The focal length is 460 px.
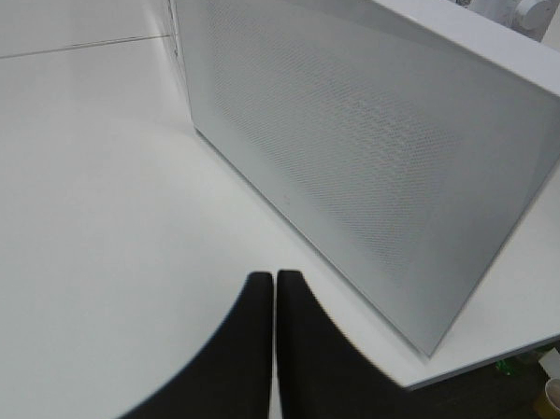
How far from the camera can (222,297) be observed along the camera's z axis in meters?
0.40

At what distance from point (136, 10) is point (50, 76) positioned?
0.19m

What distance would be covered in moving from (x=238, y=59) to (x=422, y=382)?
29.4 centimetres

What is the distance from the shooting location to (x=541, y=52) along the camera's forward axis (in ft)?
0.67

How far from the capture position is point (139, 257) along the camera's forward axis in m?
0.42

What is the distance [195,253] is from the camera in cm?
42.9

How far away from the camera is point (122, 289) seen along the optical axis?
404mm

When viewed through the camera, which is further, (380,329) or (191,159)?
(191,159)

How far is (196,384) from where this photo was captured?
70mm

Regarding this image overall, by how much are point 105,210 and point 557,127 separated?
1.294 feet

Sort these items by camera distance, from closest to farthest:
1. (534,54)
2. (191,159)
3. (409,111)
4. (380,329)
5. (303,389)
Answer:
1. (303,389)
2. (534,54)
3. (409,111)
4. (380,329)
5. (191,159)

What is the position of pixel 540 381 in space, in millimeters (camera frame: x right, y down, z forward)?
(660, 434, 1214)

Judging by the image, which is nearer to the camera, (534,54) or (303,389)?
(303,389)

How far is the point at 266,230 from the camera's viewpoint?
0.45 metres

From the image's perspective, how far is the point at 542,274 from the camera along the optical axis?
42.5cm

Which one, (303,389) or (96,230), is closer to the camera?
(303,389)

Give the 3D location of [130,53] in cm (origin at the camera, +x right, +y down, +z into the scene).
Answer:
(-20.8, -21.7, 63.2)

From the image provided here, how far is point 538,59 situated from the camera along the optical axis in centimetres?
20.1

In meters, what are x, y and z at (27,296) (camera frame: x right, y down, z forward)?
(-0.215, 0.074, 0.399)

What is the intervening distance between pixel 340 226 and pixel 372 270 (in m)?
0.04

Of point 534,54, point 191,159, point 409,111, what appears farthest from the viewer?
point 191,159

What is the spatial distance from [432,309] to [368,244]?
0.06 metres

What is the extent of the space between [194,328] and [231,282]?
50mm
